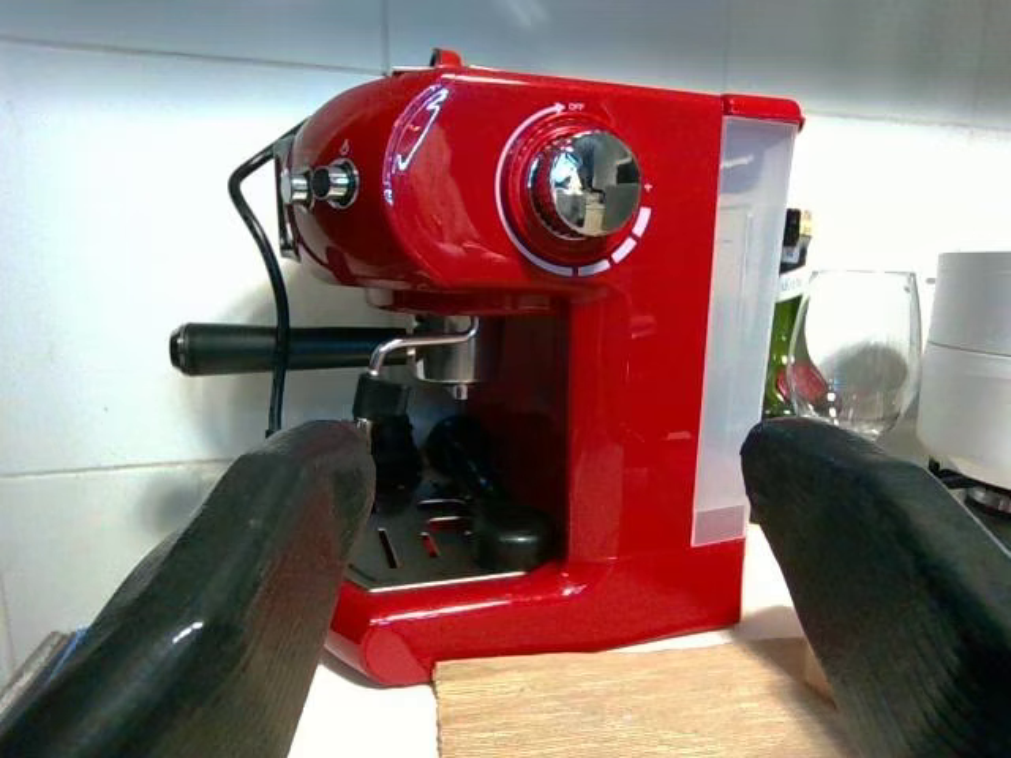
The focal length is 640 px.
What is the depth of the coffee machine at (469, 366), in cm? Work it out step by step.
True size ≈ 26.2 cm
Edges: (430, 674), (507, 72)
Size in the image = √((507 − 430)² + (674 − 72)²) = 607 px
Depth = focal length × true size / size in the image = 640 × 26.2 / 607 = 27.6 cm
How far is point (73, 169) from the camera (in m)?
0.409
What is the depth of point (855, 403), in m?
0.418
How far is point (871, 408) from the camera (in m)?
0.411
